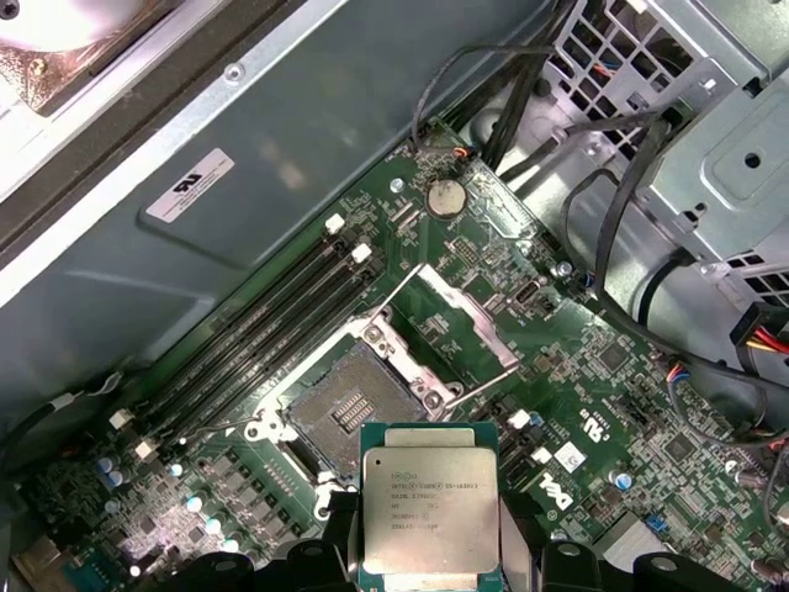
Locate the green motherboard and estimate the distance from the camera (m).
column 592, row 408, 0.258 metres
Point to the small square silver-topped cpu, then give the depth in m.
column 430, row 500, 0.144 metres
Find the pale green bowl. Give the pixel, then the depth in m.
I can't find the pale green bowl in this picture.
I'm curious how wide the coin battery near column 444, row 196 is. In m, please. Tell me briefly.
The coin battery near column 444, row 196: about 0.022 metres.
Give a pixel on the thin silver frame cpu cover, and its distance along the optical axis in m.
column 475, row 315, 0.260 metres
